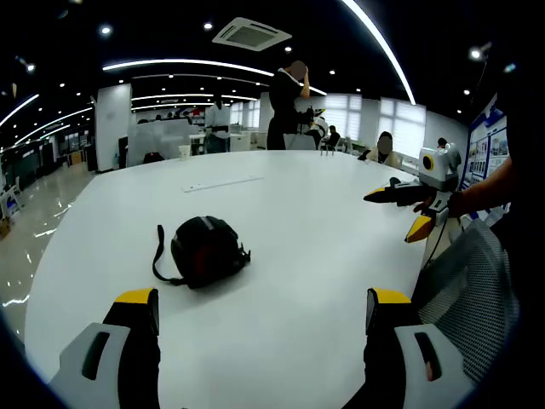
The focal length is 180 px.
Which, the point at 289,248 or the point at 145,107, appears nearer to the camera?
the point at 289,248

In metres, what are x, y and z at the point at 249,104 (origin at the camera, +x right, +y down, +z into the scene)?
(-0.653, -3.754, 5.754)

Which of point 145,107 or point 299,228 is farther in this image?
point 145,107

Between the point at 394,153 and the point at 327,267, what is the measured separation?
2313 millimetres

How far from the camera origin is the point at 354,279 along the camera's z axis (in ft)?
0.80

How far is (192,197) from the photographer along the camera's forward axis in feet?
1.60

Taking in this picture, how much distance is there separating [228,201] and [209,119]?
9.760 ft

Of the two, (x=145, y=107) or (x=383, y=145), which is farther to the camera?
(x=145, y=107)

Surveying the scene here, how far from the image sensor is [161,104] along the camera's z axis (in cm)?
492.2

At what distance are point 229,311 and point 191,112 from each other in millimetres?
6798

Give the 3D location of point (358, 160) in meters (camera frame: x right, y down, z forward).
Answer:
(0.888, -0.461, 1.557)

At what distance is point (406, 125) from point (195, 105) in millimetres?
6993

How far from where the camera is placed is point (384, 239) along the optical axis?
34.7cm

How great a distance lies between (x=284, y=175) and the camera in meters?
0.77

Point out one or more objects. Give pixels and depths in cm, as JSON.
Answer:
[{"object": "tape measure", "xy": [206, 249], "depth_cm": 19.1}, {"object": "table", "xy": [289, 192], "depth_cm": 57.5}]

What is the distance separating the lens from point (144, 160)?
3.061 feet

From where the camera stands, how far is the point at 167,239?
0.30m

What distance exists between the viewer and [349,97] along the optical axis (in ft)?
15.98
